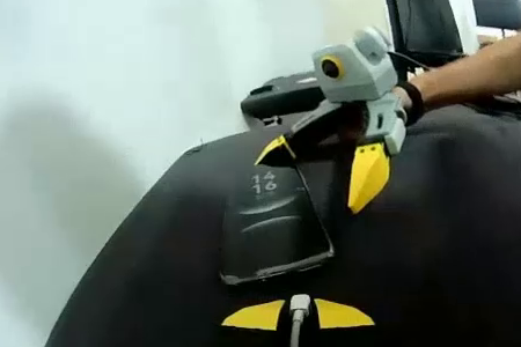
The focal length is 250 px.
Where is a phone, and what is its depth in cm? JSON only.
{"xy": [276, 235], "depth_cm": 17.2}
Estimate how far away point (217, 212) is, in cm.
22.3
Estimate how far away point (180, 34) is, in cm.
44.6
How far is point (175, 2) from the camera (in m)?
0.410
